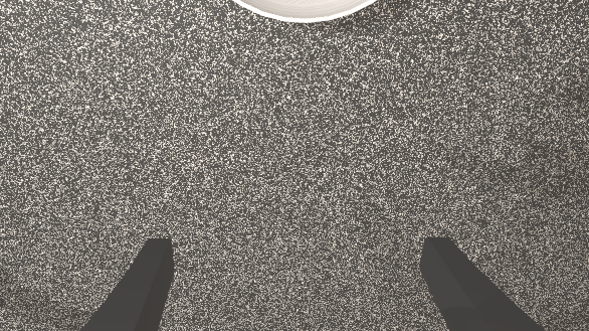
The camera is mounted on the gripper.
the spot at pixel (516,90) left/right of gripper ... right
Euclidean distance to the spot at pixel (420,166) from fingertips ... 35.6 cm
remaining stroke from the fingertips to the spot at pixel (516,90) ... 29.5 cm
